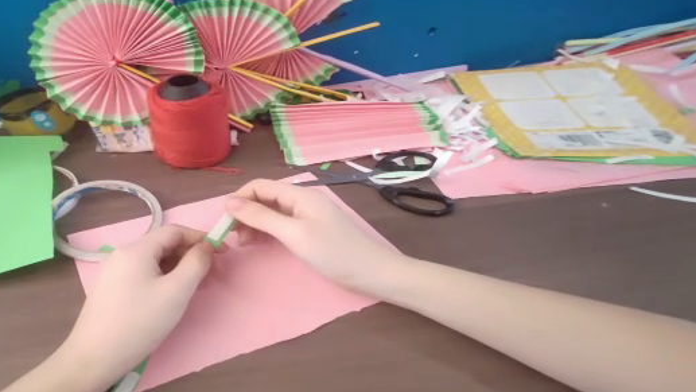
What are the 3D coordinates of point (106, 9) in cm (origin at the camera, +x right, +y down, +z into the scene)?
(-18.2, -19.5, 28.9)

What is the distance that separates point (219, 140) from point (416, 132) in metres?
0.18

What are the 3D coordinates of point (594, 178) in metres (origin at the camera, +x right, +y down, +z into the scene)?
(0.187, -0.021, 0.425)

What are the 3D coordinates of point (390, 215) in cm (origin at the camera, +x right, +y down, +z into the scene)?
(2.9, 1.9, 35.3)

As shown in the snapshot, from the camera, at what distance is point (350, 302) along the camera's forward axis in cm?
28.7

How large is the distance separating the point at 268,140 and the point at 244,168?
54 millimetres

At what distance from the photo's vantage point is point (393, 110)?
0.44m

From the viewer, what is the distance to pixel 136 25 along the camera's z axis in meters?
0.30

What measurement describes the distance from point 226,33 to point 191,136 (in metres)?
0.12

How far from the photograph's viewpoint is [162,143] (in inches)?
13.18

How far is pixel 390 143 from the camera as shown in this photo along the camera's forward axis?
41.9 cm

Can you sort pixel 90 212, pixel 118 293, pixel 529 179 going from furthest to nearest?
pixel 529 179 → pixel 90 212 → pixel 118 293

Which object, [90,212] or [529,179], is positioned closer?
[90,212]

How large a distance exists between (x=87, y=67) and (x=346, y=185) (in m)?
0.25

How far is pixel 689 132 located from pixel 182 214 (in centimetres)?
46.1

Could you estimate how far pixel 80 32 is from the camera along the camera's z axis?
0.29 meters

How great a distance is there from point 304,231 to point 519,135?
0.28 m

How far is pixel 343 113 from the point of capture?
1.394 ft

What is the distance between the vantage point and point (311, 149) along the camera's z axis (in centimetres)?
40.0

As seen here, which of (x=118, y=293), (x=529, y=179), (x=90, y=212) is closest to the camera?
(x=118, y=293)

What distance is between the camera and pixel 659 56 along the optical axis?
572 mm
